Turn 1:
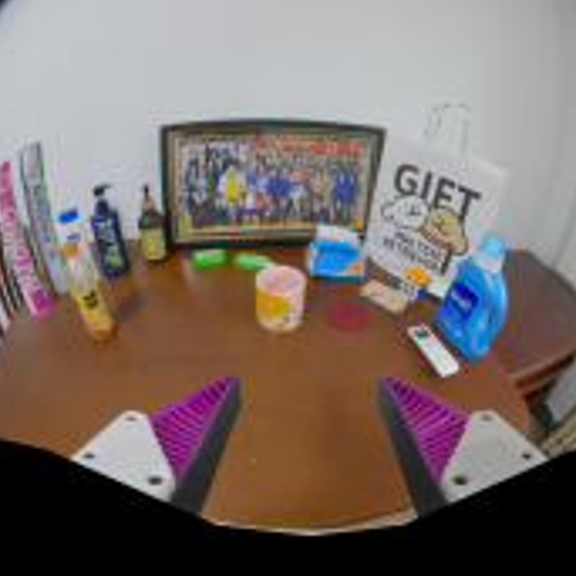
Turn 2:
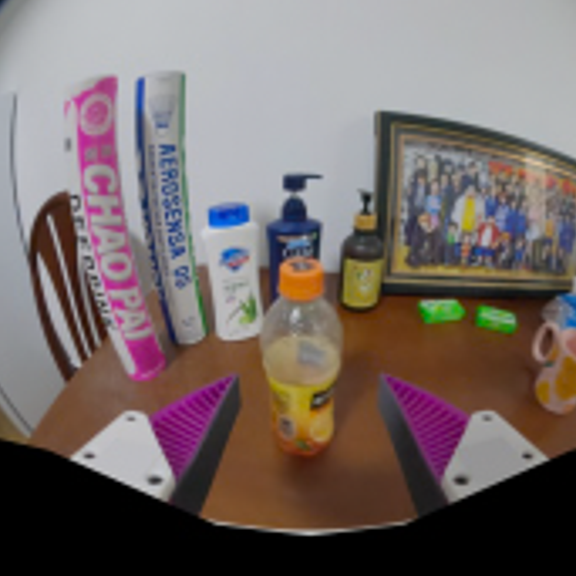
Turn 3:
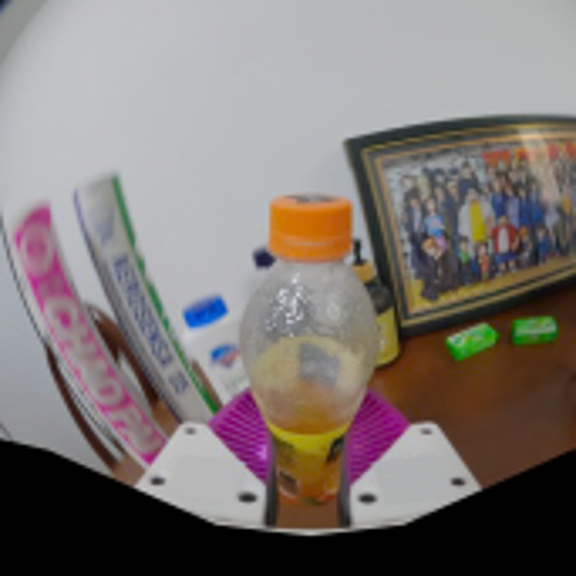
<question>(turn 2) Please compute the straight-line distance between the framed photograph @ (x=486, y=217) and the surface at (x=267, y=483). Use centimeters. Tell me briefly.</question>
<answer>About 58.8 cm, straight-line.</answer>
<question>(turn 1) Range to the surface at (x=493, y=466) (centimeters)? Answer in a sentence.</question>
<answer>The depth is 5.7 cm.</answer>
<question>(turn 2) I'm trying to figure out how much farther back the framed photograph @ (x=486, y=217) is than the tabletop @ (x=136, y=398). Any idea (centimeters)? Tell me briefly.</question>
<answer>Roughly 13.6 cm farther from the camera.</answer>
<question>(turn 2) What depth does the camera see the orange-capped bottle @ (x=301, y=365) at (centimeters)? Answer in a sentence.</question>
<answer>It's roughly 21.2 cm from the lens.</answer>
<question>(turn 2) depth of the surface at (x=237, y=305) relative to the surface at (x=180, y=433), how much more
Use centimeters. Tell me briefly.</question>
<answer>32.9 cm, approximately.</answer>
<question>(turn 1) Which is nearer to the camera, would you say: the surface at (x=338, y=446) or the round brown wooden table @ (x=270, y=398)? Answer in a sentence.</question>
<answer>That's the surface at (x=338, y=446).</answer>
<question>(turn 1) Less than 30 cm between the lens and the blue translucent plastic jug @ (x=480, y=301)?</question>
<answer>No</answer>
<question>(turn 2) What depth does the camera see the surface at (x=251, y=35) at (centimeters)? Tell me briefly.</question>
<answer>Roughly 44.3 cm from the viewpoint.</answer>
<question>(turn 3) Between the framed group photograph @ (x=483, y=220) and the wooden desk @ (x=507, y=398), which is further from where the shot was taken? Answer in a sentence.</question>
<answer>The more distant is the framed group photograph.</answer>
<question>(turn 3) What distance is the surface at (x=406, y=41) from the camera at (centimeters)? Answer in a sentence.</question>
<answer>Its depth is about 37.1 cm.</answer>
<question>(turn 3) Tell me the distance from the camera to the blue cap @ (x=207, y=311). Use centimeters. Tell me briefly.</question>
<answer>Close to 34.0 cm.</answer>
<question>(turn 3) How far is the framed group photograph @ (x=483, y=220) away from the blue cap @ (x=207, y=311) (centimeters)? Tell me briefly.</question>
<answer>roughly 45.8 cm</answer>
